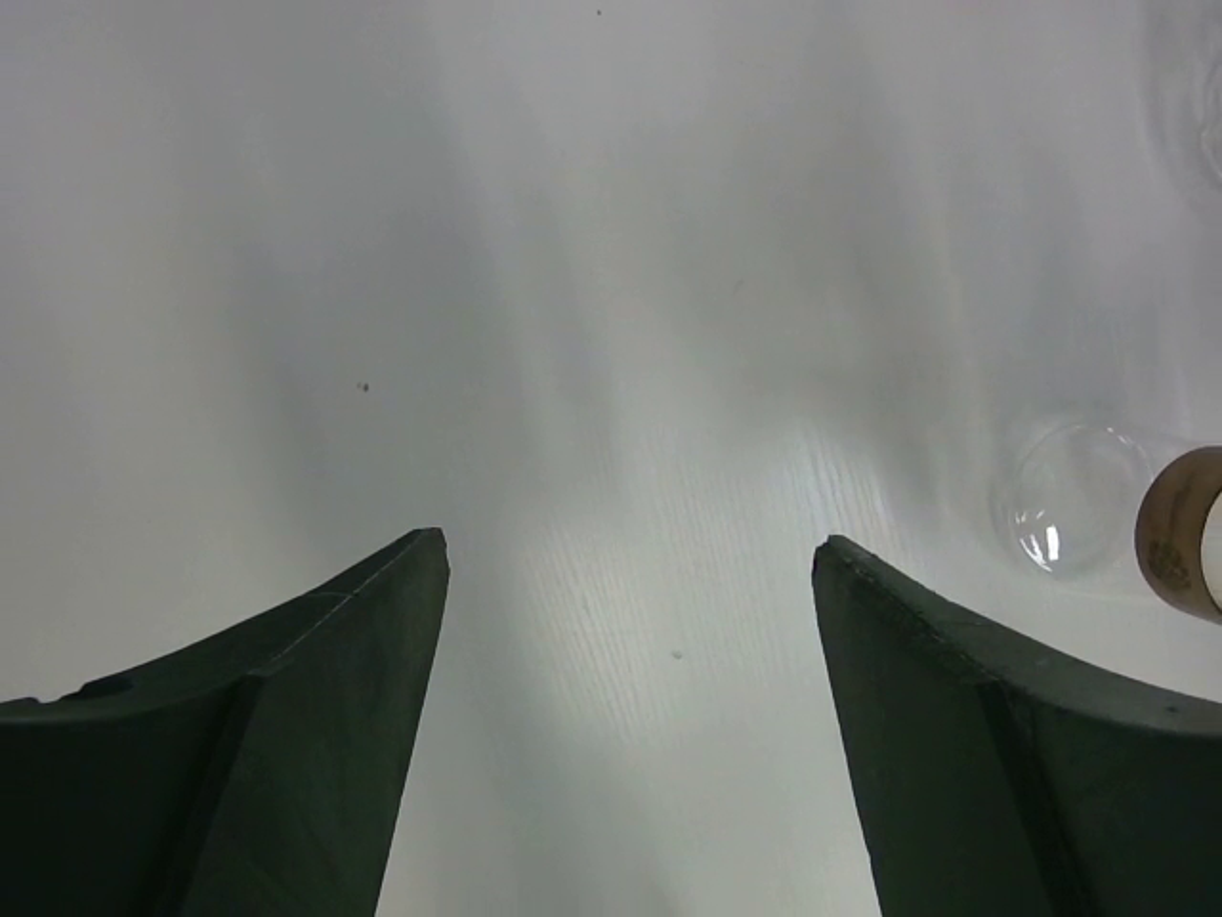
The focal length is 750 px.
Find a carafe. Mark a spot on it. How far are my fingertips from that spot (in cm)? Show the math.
Where the fingertips would meet: at (625, 556), depth ~ 14.9 cm
Carafe: at (1148, 512), depth ~ 27.7 cm
Forward = object depth - fingertip depth = 27.7 - 14.9 = 12.8 cm
Right of the fingertips ~ 19.7 cm
Down from the fingertips ~ 0.1 cm
Straight-line distance = sqrt(forward**2 + right**2 + down**2) = sqrt(12.8**2 + 19.7**2 + 0.1**2) = 23.5 cm
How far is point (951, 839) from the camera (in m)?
0.084
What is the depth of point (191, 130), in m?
0.306
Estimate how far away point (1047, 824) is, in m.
0.065
